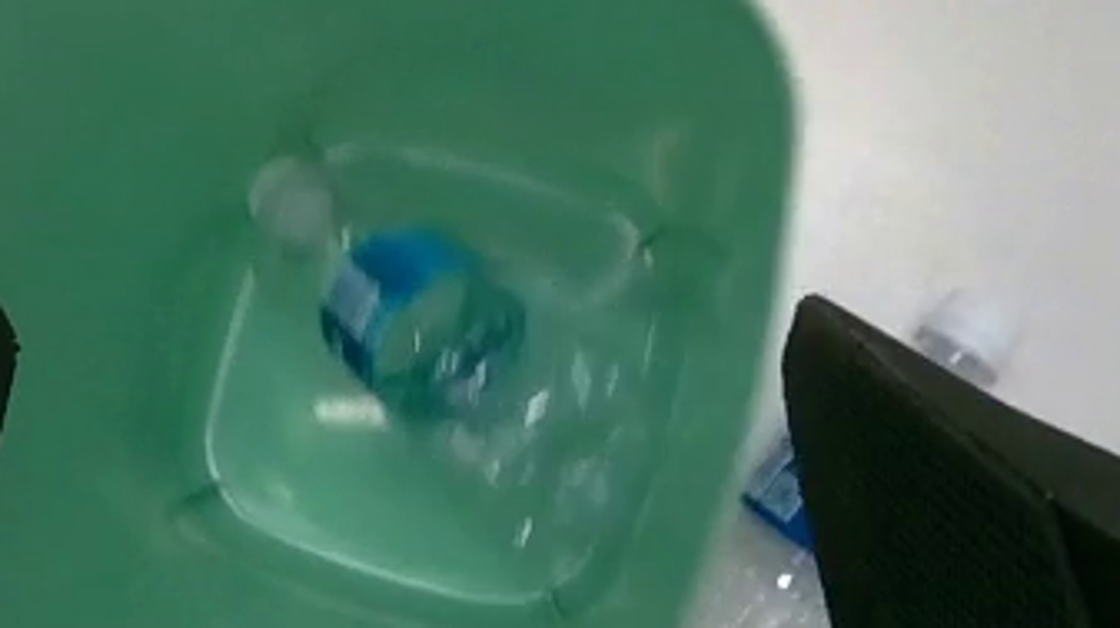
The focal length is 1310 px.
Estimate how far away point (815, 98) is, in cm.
53.2
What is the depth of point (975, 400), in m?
0.11
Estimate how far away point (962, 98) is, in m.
0.53
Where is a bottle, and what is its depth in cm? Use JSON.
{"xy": [420, 320], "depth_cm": 51.1}
